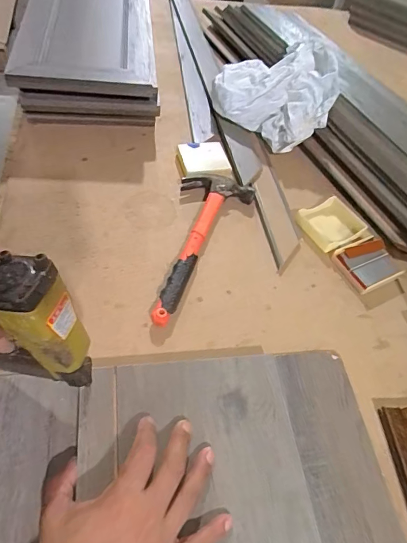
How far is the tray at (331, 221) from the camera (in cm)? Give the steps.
Endpoints: (296, 214), (367, 229)
Real size ≈ 10.4 cm
Size in the image = √((367 - 296)² + (229 - 214)²) = 73 px
Focal length ≈ 390 px
Depth = focal length × real size / size in the image = 390 × 10.4 / 73 = 55.6 cm
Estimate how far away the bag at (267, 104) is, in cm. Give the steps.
Endpoints: (212, 92), (339, 92)
Real size ≈ 21.1 cm
Size in the image = 339 - 212 = 127 px
Depth = focal length × real size / size in the image = 390 × 21.1 / 127 = 64.8 cm
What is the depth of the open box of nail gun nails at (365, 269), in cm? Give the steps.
Endpoints: (350, 244), (383, 285)
Real size ≈ 7.0 cm
Size in the image = √((383 - 350)² + (285 - 244)²) = 53 px
Depth = focal length × real size / size in the image = 390 × 7.0 / 53 = 51.5 cm
